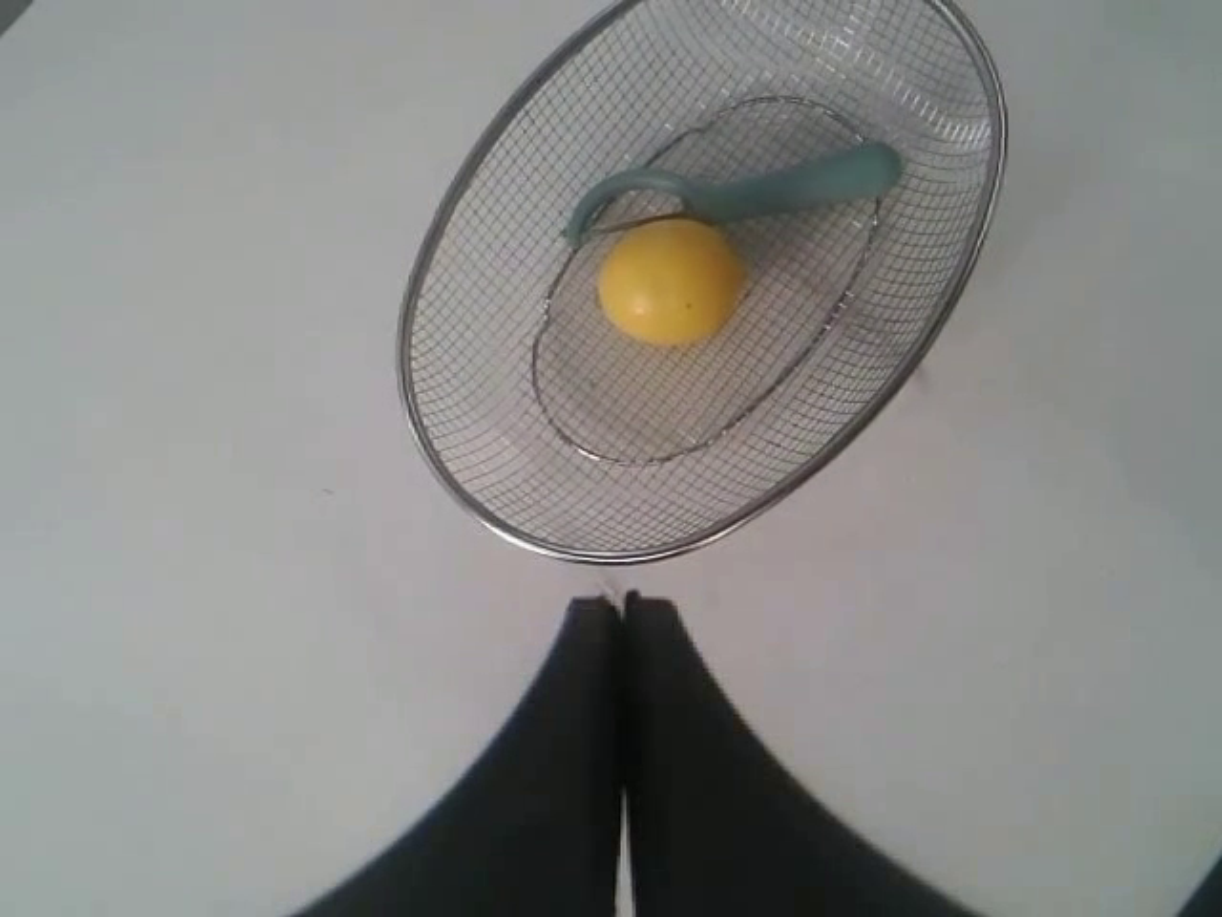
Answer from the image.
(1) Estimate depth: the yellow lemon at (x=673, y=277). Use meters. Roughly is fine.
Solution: 0.40 m.
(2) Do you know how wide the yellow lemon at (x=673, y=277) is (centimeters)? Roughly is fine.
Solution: 6 cm.
